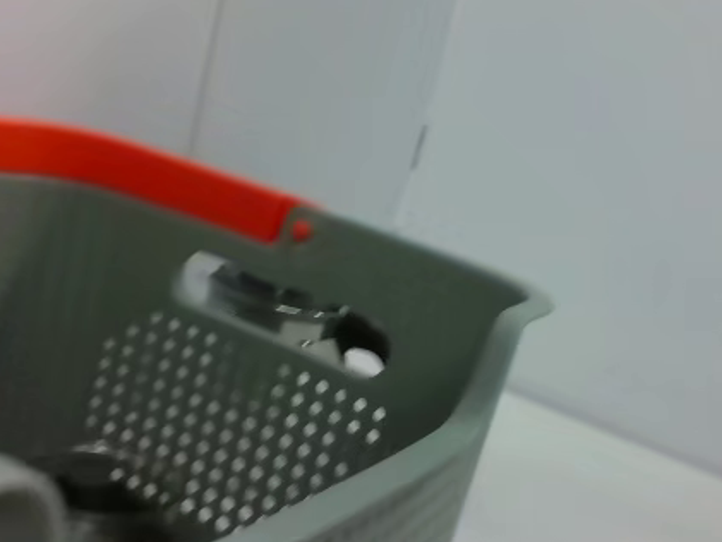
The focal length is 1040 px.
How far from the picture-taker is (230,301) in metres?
0.594

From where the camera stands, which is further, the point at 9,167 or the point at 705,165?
the point at 705,165

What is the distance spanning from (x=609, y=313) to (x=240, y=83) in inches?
16.03

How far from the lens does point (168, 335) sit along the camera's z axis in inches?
18.84

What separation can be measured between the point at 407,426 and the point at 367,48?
1.486ft

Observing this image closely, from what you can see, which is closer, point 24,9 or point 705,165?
point 24,9

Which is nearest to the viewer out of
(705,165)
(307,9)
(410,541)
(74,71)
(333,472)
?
(410,541)

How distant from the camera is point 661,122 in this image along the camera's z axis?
877 mm

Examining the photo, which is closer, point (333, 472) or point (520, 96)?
point (333, 472)

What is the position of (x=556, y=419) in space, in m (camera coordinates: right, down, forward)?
(0.167, 0.127, 0.894)

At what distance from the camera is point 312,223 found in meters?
0.448

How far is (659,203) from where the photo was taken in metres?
0.882

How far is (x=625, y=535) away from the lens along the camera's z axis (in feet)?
2.255

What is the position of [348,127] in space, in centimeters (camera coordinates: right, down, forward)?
(-0.9, -11.3, 82.4)

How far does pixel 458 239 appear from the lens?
963 mm

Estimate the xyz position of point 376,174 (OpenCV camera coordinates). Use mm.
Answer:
(13, -83, 898)

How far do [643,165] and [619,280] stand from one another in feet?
0.324

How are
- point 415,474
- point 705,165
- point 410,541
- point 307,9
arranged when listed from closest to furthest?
point 415,474 < point 410,541 < point 307,9 < point 705,165

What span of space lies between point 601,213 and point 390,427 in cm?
52.4

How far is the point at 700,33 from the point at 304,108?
13.46 inches

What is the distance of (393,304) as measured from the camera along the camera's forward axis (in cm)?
43.0

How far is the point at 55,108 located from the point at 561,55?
515 mm

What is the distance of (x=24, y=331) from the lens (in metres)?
0.483
